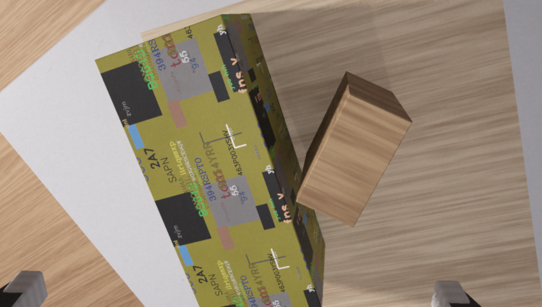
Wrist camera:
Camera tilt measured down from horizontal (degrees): 70
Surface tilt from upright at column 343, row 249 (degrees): 90
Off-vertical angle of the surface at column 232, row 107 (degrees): 90
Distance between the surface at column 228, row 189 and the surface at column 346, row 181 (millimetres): 94
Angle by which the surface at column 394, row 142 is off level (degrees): 0
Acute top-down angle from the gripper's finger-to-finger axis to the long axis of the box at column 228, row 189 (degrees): 71
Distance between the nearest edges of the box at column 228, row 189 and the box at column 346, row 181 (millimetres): 10
